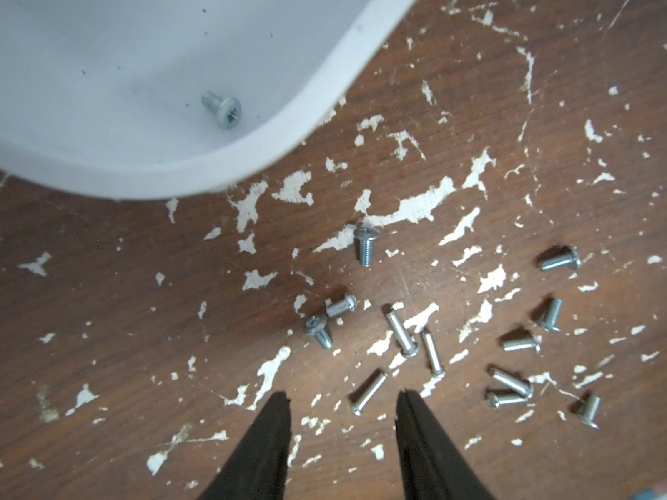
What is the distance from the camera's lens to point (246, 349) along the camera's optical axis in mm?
129

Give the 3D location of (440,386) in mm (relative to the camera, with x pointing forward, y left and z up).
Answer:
(145, -56, -66)

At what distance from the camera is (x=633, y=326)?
152 millimetres

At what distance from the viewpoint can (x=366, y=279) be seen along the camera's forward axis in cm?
12.9

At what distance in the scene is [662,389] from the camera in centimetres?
16.4

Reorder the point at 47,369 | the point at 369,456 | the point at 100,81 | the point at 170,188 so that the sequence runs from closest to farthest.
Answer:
the point at 170,188 < the point at 100,81 < the point at 47,369 < the point at 369,456

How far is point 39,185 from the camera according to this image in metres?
0.11

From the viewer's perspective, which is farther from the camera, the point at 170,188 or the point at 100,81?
the point at 100,81

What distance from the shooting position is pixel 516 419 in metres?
0.15

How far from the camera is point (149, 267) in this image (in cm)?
11.8

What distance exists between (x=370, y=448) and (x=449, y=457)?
97mm

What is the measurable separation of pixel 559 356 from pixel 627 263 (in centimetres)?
5.8

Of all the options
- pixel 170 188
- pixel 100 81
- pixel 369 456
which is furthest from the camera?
pixel 369 456

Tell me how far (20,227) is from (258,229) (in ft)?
0.29

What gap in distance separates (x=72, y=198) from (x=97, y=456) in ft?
0.36

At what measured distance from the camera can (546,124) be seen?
0.406 feet

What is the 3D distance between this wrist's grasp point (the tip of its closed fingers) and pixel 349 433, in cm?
6.2

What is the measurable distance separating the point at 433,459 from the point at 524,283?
0.352 feet

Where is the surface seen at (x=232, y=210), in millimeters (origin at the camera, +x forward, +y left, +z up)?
(117, 41, 15)

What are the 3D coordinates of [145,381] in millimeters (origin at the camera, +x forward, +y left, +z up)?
(127, 83, -55)

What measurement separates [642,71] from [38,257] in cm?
26.9

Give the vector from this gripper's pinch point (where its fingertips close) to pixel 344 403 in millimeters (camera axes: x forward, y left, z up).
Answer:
(45, -3, -22)

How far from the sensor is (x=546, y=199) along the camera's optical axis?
0.430 feet

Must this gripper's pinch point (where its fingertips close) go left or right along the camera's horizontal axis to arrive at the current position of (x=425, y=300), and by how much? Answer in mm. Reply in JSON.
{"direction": "right", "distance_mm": 42}

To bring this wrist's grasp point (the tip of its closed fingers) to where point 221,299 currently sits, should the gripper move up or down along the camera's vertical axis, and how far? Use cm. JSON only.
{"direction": "up", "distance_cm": 2.9}

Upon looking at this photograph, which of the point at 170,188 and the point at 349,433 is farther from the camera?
the point at 349,433
